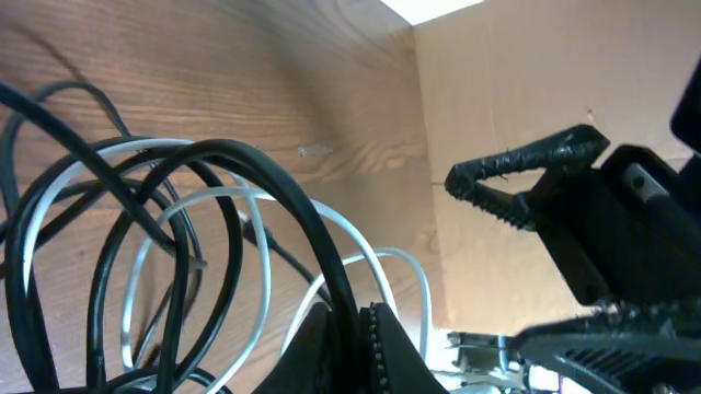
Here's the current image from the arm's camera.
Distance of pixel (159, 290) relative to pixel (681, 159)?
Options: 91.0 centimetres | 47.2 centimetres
91.0 centimetres
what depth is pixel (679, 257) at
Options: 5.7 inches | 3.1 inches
5.7 inches
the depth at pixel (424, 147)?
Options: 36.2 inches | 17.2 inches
36.2 inches
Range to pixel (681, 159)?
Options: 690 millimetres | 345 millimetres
690 millimetres
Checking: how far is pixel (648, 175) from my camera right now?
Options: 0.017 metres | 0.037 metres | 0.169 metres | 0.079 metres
0.169 metres
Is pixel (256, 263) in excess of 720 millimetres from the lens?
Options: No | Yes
No
